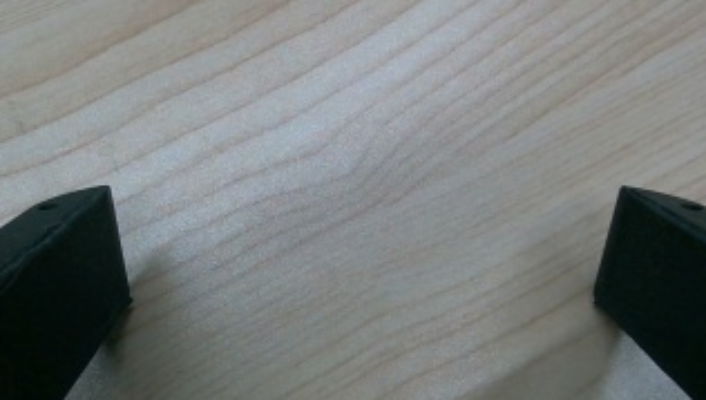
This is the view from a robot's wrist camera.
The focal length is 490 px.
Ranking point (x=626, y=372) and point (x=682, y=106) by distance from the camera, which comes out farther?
point (x=682, y=106)
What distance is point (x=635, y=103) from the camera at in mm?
117 mm
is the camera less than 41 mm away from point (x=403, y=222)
no
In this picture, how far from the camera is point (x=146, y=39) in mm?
117 mm
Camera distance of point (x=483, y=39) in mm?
123 mm
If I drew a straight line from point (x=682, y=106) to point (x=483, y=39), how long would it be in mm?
49 mm
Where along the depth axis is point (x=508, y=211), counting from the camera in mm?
104 mm
